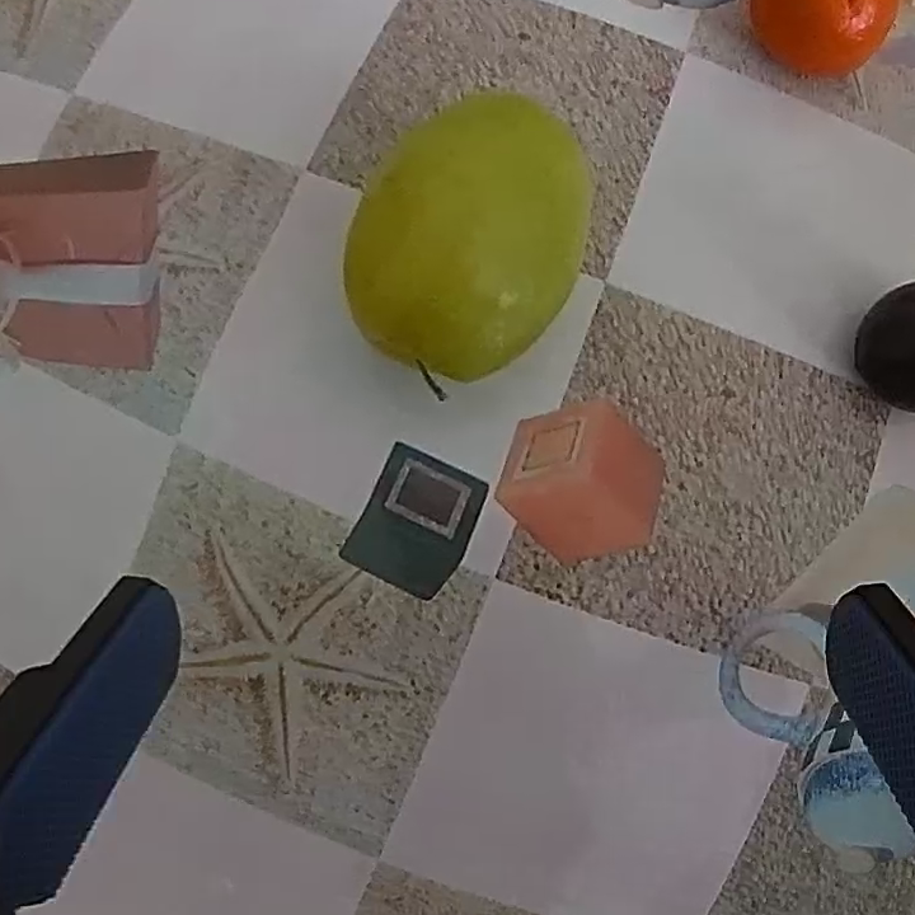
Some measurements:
object width the green oval fruit - 1.5 inches
camera-to-green oval fruit distance - 4.7 inches
